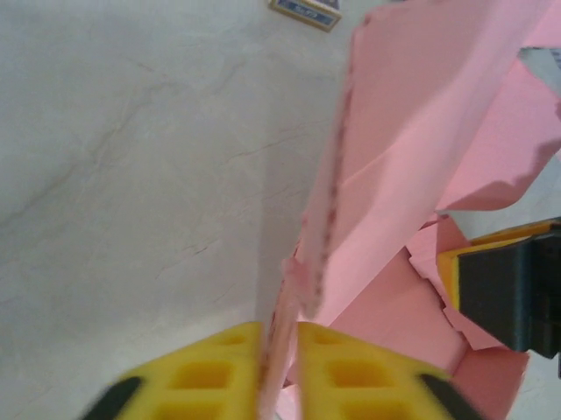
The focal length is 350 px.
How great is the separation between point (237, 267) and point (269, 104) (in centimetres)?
11.6

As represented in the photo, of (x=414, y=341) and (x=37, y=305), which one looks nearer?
(x=37, y=305)

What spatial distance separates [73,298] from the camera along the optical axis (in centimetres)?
15.5

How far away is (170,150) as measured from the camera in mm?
197

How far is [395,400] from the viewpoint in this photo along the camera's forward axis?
0.057 metres

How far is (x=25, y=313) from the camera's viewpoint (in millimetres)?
146

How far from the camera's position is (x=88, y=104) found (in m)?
0.184

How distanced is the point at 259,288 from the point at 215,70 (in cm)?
14.4

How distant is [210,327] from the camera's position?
17.9 centimetres

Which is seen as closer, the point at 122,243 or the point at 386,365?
the point at 386,365

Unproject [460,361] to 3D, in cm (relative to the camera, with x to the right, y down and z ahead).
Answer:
(13.5, 11.0, 24.9)

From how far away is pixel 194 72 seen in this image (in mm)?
219

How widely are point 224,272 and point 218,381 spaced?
12.0 cm

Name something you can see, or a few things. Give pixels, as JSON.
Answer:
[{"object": "thin upright pink wall", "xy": [412, 131]}]

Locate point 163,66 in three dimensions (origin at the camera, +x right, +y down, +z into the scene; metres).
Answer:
(-0.069, -0.090, 0.211)

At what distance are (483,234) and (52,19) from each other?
0.354 meters

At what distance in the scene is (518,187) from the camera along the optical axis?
0.183m

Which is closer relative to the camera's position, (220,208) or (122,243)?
(122,243)
